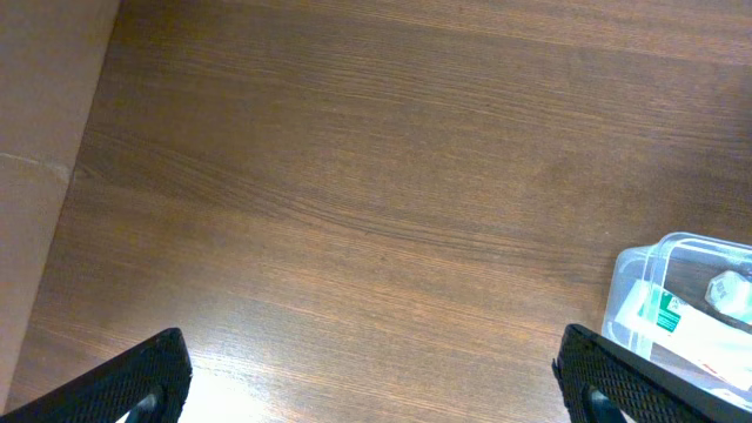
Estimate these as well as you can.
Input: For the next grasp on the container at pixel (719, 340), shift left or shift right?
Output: right
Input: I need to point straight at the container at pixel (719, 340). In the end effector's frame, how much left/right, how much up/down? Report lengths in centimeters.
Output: right 32.9 centimeters and down 19.8 centimeters
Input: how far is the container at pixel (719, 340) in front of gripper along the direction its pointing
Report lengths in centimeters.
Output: 20.2 centimeters
